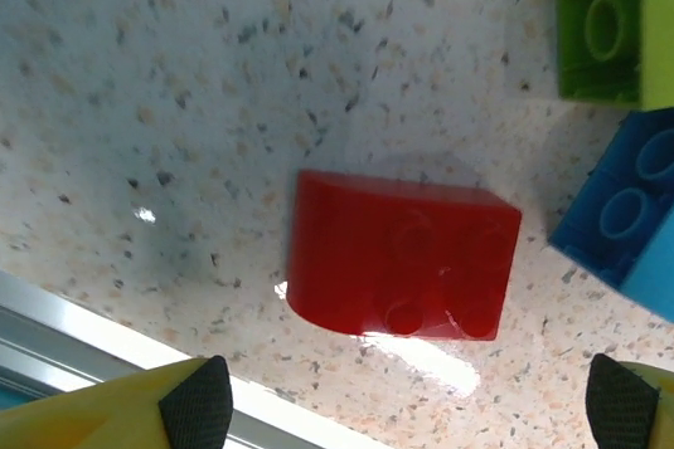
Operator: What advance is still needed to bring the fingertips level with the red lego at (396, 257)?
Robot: Close to 1.9 centimetres.
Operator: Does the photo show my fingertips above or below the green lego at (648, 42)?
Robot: In the photo, the fingertips are below the green lego at (648, 42).
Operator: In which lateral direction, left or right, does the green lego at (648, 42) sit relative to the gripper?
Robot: Right for the green lego at (648, 42).
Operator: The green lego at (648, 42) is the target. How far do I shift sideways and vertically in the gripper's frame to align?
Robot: You'd move 4.2 centimetres right and 5.9 centimetres up.
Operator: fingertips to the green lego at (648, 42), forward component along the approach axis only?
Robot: Around 2.5 centimetres forward.
